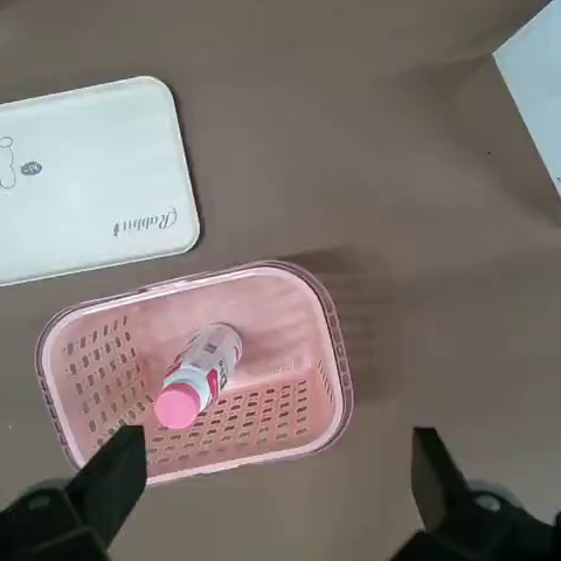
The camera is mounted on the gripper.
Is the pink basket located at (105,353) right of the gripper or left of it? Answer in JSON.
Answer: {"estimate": "left"}
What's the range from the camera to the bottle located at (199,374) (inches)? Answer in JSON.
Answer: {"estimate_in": 17.5}
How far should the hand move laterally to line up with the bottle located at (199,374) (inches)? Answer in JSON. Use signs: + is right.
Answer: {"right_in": -4.0}
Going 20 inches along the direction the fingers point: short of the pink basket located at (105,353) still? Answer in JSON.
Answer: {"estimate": false}
